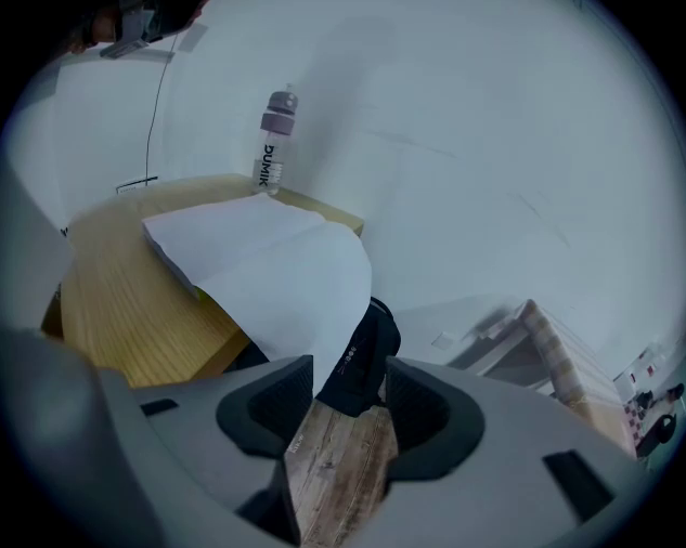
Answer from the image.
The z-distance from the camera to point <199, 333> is fourteen centimetres.
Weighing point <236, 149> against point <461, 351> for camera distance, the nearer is point <236, 149>.
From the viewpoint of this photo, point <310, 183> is fifty centimetres away.
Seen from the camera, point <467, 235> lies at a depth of forty-one centimetres.
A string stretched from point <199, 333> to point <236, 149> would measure seventy-four centimetres.
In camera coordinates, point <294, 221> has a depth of twenty-eight centimetres.
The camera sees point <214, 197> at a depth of thirty-one centimetres.
